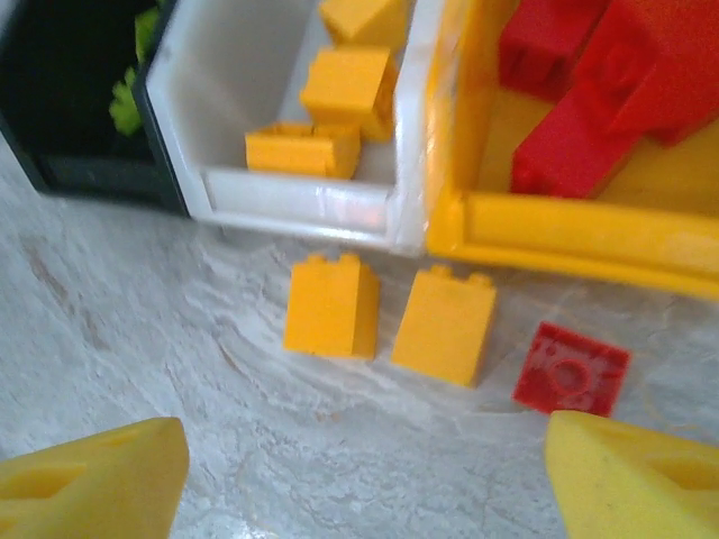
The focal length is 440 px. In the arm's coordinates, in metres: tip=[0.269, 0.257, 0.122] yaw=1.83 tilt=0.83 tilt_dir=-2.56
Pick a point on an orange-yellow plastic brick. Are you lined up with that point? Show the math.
Orange-yellow plastic brick: at (333, 309)
Spot straight below the gripper: (447, 427)
Offset right in the image ≈ -0.038 m
Offset up in the image ≈ 0.047 m
Image right, in the arm's axes = (cos(yaw), sin(yaw)) = (cos(1.83), sin(1.83)) = (-0.256, 0.967)
Image up, in the arm's axes = (-sin(yaw), cos(yaw)) = (-0.967, -0.256)
Move = offset right × image right + offset up × image up = -0.038 × (-0.256, 0.967) + 0.047 × (-0.967, -0.256) = (-0.036, -0.049) m
Target = tip + move = (0.269, 0.257) + (-0.036, -0.049) = (0.233, 0.208) m
Length of the move = √((-0.036)² + (-0.049)²) = 0.061 m
Lined up (within 0.02 m)? 0.061 ≥ 0.02, so no
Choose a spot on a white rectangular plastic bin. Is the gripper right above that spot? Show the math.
White rectangular plastic bin: at (228, 73)
Spot straight below the gripper: (447, 427)
Offset right in the image ≈ -0.083 m
Offset up in the image ≈ 0.164 m
Image right, in the arm's axes = (cos(yaw), sin(yaw)) = (cos(1.83), sin(1.83)) = (-0.256, 0.967)
Image up, in the arm's axes = (-sin(yaw), cos(yaw)) = (-0.967, -0.256)
Move = offset right × image right + offset up × image up = -0.083 × (-0.256, 0.967) + 0.164 × (-0.967, -0.256) = (-0.137, -0.122) m
Target = tip + move = (0.269, 0.257) + (-0.137, -0.122) = (0.132, 0.135) m
Length of the move = √((-0.137)² + (-0.122)²) = 0.183 m
Lined up (within 0.02 m)? 0.183 ≥ 0.02, so no
